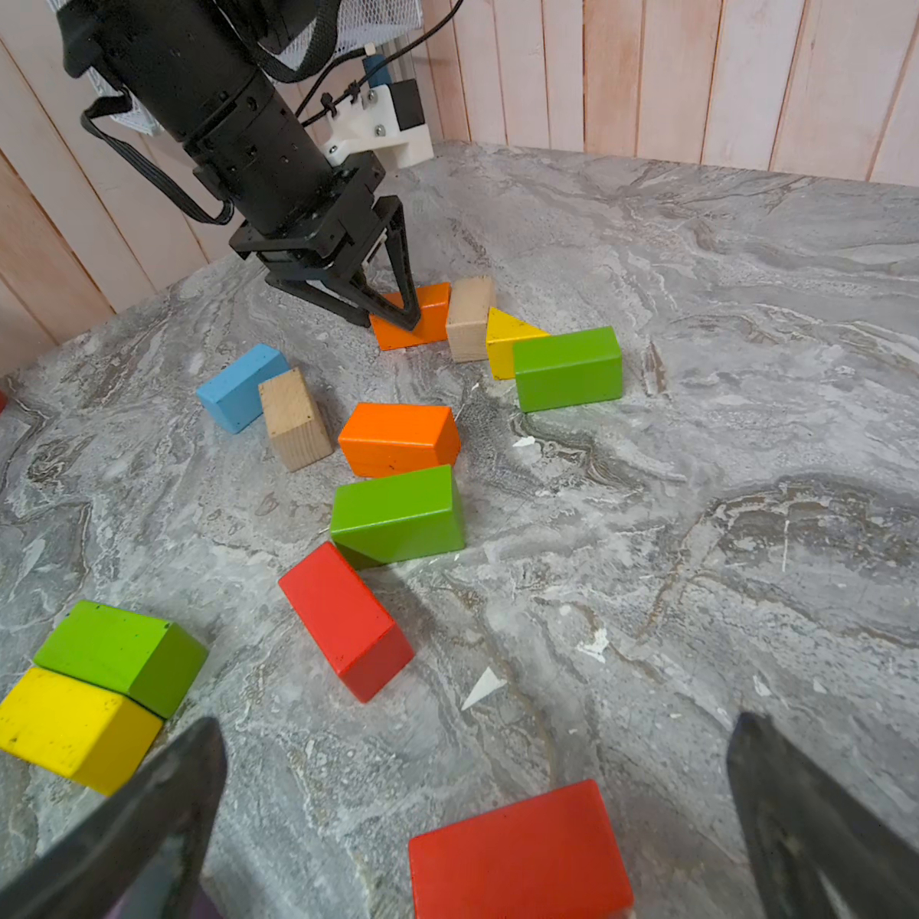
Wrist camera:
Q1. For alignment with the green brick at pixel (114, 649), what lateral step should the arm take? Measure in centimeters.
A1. Should be 15.9cm to the left.

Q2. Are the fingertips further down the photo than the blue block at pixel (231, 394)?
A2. Yes.

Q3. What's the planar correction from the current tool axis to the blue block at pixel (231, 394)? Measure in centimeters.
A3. The alignment correction needed for the blue block at pixel (231, 394) in the gripper's frame is 16.9cm to the left and 3.3cm down.

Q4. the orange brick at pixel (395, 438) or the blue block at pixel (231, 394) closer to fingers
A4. The orange brick is the closer one.

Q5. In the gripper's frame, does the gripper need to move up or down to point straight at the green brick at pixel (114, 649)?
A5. To aim directly at the green brick at pixel (114, 649), the end effector must shift, in its own frame, down.

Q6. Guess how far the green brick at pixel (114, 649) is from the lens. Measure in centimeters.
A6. Somewhere near 22.2cm.

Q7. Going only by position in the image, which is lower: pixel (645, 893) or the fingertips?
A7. Pixel (645, 893) is lower in the image.

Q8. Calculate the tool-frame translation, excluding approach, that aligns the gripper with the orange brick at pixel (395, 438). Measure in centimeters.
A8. The gripper should go 4.8cm to the left and 2.9cm down.

